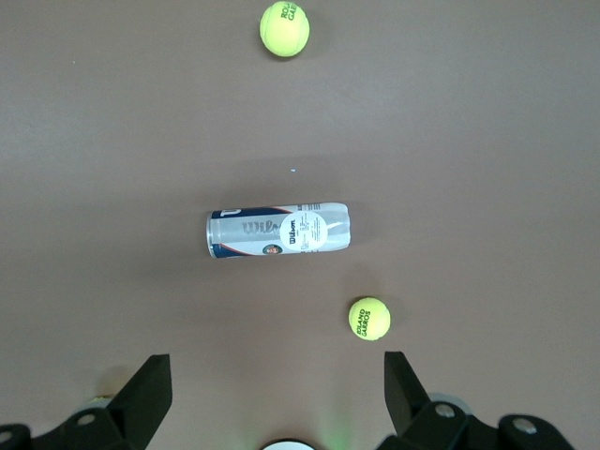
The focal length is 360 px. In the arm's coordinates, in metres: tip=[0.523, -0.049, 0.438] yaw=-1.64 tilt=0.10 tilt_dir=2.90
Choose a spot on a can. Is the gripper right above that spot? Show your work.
Can: at (307, 227)
Going straight down, the gripper lands at: (296, 210)
Gap right in the image ~ 0.015 m
Gap up in the image ~ -0.022 m
Image right, in the arm's axes = (cos(yaw), sin(yaw)) = (cos(-1.64), sin(-1.64)) = (-0.069, -0.998)
Image up, in the arm's axes = (-sin(yaw), cos(yaw)) = (0.998, -0.069)
Move = gap right * image right + gap up * image up = 0.015 * (-0.069, -0.998) + (-0.022) * (0.998, -0.069) = (-0.023, -0.013) m
Goal = tip + move = (0.523, -0.049) + (-0.023, -0.013) = (0.500, -0.062) m
Distance to move = sqrt((-0.023)**2 + (-0.013)**2) = 0.026 m
Lined up (within 0.02 m)? 0.026 >= 0.02, so no
